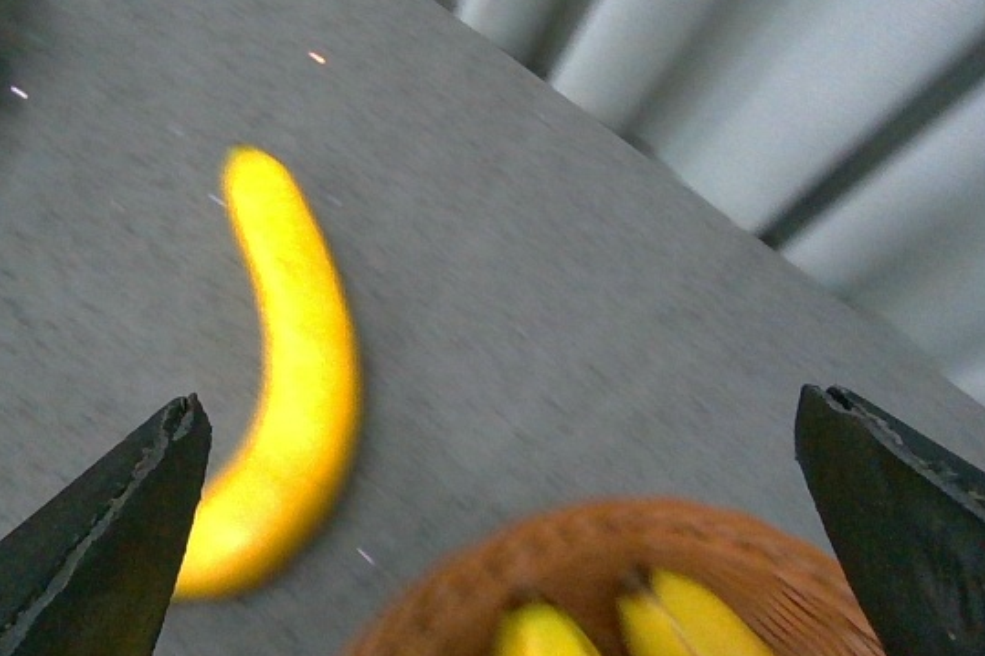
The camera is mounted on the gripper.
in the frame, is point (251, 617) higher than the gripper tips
No.
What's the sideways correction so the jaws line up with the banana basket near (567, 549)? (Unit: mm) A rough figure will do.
My estimate is 37 millimetres right.
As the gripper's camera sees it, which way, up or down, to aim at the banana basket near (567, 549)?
Needs to go down.
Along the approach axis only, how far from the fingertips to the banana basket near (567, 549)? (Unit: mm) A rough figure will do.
Approximately 72 millimetres.
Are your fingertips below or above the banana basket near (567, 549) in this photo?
In the photo, the fingertips are above the banana basket near (567, 549).
